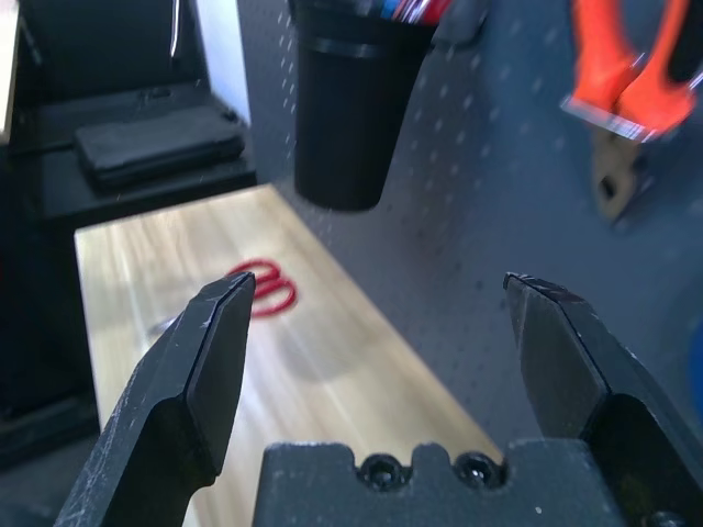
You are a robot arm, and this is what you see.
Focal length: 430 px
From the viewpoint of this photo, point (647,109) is 16.1 centimeters away.
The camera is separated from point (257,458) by 35.7 centimeters.
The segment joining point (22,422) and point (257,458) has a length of 97.1 centimeters.
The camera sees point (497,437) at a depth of 36.4 centimeters.
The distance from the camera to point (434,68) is 30.5 centimeters.
